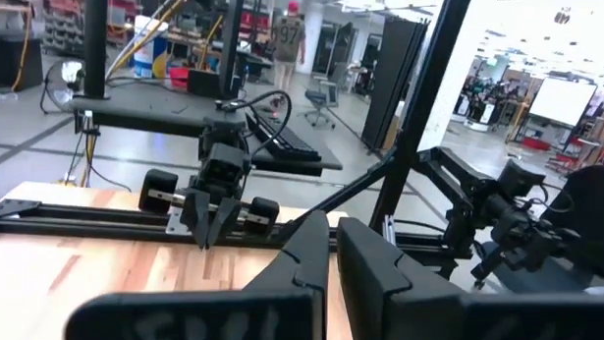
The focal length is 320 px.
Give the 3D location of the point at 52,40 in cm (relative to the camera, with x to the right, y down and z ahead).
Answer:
(-285.4, -147.8, 365.0)

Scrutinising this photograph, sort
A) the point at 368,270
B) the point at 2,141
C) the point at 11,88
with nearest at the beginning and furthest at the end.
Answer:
1. the point at 368,270
2. the point at 2,141
3. the point at 11,88

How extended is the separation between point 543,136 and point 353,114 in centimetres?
245.2

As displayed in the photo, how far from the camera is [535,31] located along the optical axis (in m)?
4.03

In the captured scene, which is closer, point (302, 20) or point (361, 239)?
point (361, 239)

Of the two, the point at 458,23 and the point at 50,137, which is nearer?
the point at 458,23

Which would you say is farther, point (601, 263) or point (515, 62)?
point (515, 62)

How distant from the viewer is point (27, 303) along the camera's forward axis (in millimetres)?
436

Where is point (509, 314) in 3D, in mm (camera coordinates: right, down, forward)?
(24, 17, 36)

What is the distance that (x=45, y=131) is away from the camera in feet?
8.61

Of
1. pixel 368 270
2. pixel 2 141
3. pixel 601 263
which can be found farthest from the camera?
pixel 2 141

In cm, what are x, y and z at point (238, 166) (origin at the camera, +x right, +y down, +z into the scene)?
(-9.0, -0.5, 45.3)

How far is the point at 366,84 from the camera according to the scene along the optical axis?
4391 millimetres

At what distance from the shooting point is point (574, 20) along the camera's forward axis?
3.78m

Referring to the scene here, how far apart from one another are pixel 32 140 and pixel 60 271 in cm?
260.9

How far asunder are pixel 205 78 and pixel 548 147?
4.41 meters

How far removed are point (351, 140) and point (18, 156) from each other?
299.1cm

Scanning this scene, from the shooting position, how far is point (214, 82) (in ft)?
3.79

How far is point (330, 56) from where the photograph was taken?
4242mm

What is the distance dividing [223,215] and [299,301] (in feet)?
1.36

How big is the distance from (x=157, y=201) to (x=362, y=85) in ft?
14.06

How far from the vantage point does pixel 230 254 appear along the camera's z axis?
24.26 inches

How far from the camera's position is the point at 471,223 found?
71.2cm
